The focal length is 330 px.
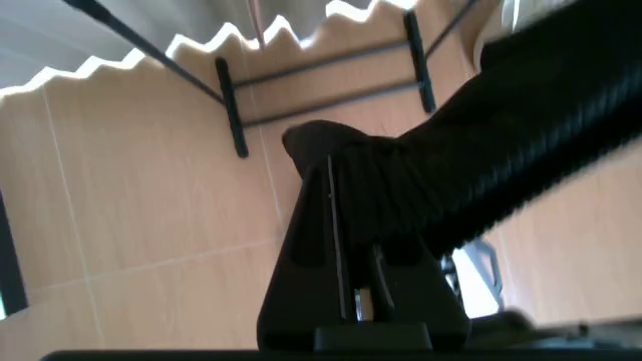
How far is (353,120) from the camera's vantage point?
129.7cm

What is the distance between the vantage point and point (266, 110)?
51.54 inches

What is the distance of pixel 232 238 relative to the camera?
1.307 metres

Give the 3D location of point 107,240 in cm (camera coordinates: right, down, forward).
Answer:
(-85.4, 24.2, 131.8)

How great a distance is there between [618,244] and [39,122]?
2362 mm

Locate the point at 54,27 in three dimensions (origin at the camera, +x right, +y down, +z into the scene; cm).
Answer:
(-81.0, -46.7, 99.9)

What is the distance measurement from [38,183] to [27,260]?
31.5 cm

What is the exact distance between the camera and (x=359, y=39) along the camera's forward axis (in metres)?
1.300

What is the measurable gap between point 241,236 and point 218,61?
69.9 centimetres

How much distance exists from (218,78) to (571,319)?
1.680 metres

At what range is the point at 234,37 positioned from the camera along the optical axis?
4.312 ft

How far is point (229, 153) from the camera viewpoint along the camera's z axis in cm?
131.4

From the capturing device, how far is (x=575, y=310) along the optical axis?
127.2cm

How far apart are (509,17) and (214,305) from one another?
141.7 centimetres

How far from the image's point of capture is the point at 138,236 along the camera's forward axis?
4.319ft

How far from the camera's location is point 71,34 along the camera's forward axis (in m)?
1.057

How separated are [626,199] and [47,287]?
2.319 meters

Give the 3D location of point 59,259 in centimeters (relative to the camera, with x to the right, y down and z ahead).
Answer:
(-105.2, 32.0, 131.9)
